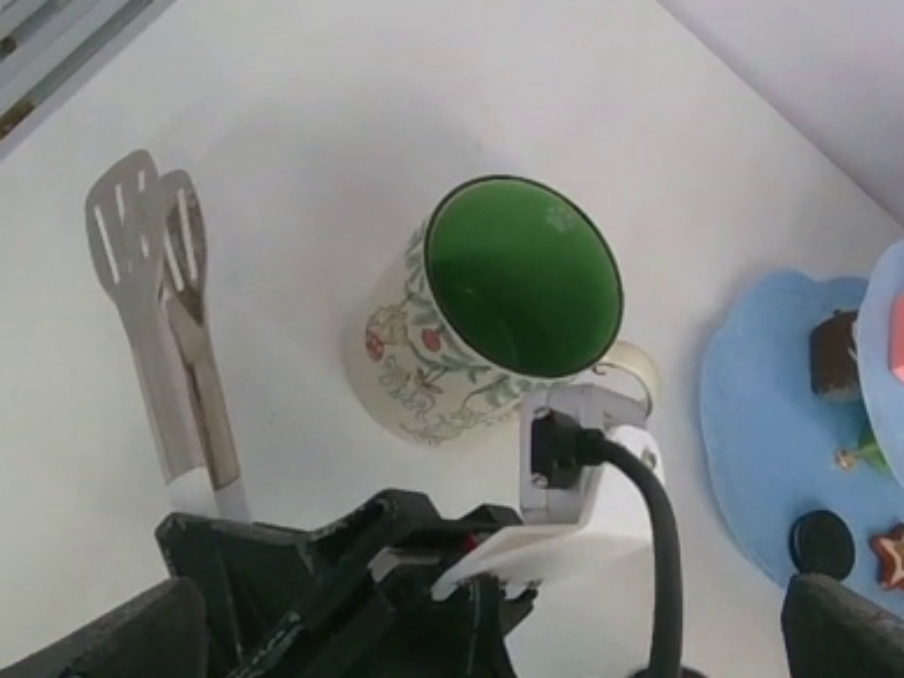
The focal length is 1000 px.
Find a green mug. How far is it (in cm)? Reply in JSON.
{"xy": [497, 308], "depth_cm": 54.8}
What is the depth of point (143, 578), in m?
0.447
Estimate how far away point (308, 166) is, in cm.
54.4
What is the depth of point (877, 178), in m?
0.746
